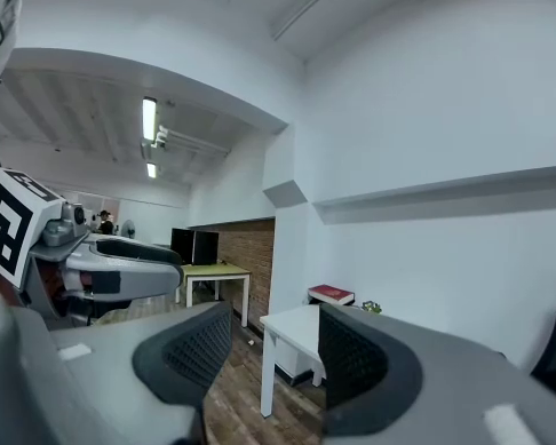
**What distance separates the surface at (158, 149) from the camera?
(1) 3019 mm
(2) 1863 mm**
(1)

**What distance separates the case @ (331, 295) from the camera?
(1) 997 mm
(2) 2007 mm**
(1)

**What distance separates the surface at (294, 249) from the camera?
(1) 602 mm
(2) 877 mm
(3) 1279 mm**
(3)

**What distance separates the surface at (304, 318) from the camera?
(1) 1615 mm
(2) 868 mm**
(2)

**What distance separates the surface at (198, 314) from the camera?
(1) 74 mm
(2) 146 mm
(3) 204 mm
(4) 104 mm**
(1)

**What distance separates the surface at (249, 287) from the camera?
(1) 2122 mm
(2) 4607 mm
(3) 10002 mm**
(1)

